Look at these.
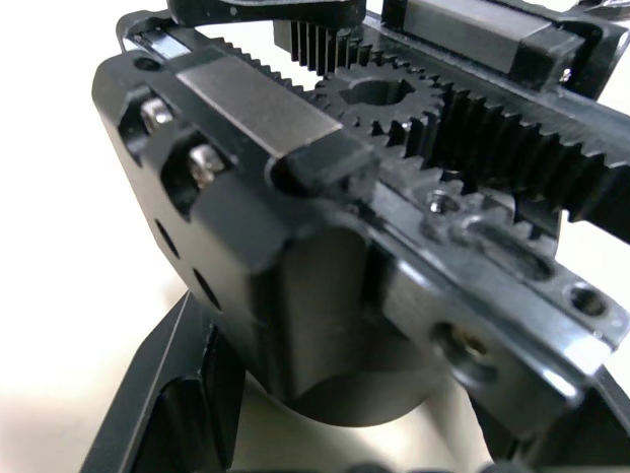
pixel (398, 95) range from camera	0.06 metres
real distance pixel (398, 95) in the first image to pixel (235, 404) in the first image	0.06 metres
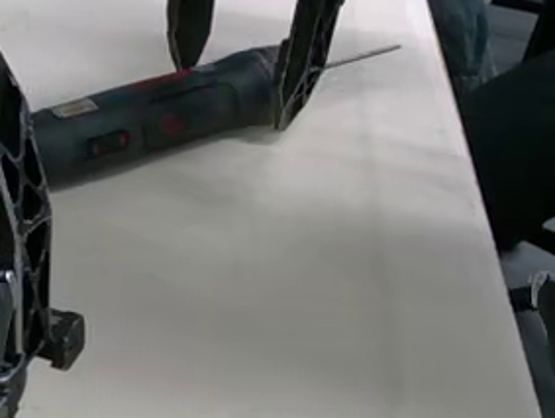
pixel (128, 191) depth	0.36 metres
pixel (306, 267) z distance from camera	0.33 metres
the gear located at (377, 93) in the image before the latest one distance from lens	0.06 metres
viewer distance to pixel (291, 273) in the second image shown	0.33 metres
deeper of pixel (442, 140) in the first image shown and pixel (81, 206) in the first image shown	Pixel (81, 206) in the first image shown
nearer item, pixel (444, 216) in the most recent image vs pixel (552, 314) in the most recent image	Pixel (552, 314) in the most recent image
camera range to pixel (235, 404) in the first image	0.08 metres
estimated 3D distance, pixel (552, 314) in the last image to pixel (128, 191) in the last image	0.28 metres
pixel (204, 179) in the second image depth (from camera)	0.38 metres
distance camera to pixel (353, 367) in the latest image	0.29 metres
